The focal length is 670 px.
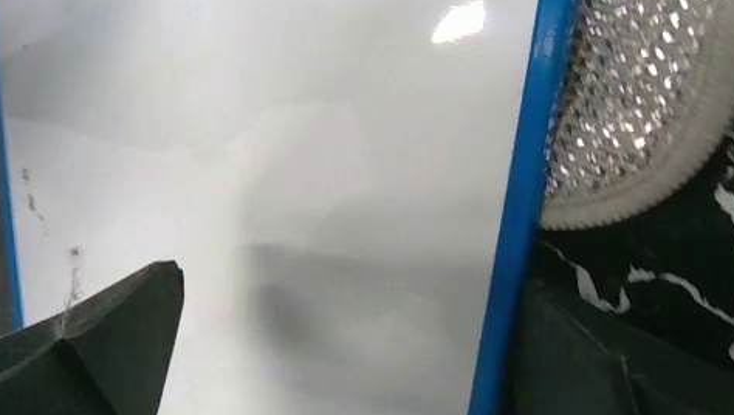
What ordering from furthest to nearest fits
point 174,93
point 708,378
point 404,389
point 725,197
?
point 174,93 → point 404,389 → point 725,197 → point 708,378

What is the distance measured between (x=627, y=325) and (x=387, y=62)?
0.252 feet

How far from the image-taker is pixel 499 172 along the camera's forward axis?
14.0 cm

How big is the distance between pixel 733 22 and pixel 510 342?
77mm

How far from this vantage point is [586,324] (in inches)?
4.04

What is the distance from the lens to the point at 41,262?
0.25 metres

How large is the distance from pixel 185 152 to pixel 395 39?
7.8cm

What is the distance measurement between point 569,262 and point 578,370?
0.05 m

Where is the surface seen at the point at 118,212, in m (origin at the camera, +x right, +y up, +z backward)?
(-0.080, -0.002, -0.216)

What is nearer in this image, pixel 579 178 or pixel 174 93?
pixel 579 178

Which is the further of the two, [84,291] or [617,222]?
[84,291]

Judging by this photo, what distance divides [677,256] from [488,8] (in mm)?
61

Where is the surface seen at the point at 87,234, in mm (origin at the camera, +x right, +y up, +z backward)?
(-95, -9, -228)

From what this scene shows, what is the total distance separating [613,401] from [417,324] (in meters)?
0.08

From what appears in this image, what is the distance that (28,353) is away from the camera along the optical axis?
0.09m

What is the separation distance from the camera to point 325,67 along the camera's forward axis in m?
0.16

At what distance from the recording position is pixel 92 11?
0.20 metres

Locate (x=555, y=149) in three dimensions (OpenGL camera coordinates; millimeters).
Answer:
(38, 12, -136)

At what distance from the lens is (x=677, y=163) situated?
122 mm

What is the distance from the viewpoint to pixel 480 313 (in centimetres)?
15.1

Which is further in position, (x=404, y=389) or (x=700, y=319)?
(x=404, y=389)

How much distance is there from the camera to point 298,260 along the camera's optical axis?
17.9 centimetres

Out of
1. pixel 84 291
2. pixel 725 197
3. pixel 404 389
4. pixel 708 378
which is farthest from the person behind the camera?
pixel 84 291
